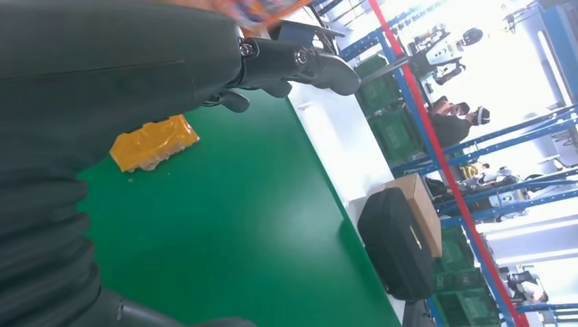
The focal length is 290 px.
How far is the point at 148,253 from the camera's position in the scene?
0.320 meters

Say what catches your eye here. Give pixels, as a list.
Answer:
- yellow packet (154, 141)
- black case (394, 245)

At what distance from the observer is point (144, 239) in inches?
12.65
